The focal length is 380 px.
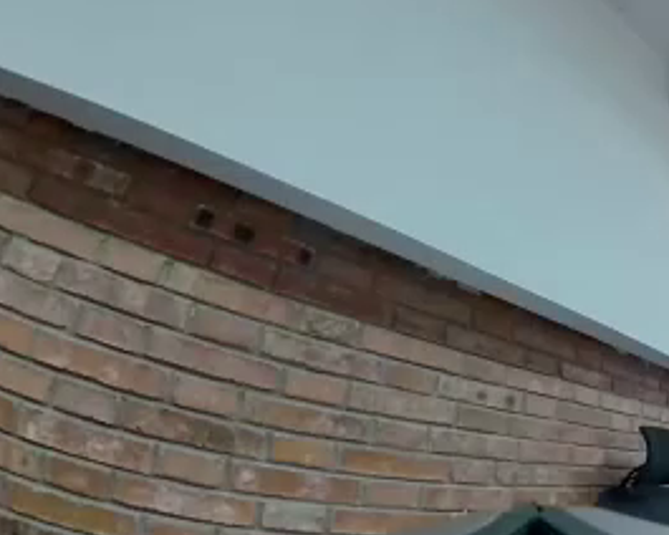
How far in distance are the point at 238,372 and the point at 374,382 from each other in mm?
251

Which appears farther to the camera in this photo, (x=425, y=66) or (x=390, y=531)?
(x=425, y=66)

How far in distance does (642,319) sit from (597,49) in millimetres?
1095

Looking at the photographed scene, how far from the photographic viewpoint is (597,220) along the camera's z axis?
86.6 cm

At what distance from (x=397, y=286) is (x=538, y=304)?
326mm

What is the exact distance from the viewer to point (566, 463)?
2.546 feet

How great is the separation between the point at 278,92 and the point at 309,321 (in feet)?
1.361

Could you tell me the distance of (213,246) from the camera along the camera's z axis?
29.74 inches

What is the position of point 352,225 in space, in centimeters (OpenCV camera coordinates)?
(3.0, -7.6, 73.1)

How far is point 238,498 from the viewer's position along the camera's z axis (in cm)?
63.0

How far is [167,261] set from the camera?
729 millimetres

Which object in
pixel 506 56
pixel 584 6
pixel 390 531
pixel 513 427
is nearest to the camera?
pixel 390 531

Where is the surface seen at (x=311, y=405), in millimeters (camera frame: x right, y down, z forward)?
(-51, 246, 707)

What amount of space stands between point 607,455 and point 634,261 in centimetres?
60.9

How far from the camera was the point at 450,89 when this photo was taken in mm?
835

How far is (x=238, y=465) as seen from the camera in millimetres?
649

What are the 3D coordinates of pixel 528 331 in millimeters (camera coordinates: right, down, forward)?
(476, 160, 868)

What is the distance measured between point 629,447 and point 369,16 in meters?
1.398

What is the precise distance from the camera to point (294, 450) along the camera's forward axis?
2.216 feet

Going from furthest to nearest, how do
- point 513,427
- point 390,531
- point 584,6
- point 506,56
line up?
1. point 584,6
2. point 506,56
3. point 513,427
4. point 390,531

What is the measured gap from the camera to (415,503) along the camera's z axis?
68.2cm

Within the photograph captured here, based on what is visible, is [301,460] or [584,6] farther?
[584,6]

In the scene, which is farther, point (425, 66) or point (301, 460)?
point (425, 66)
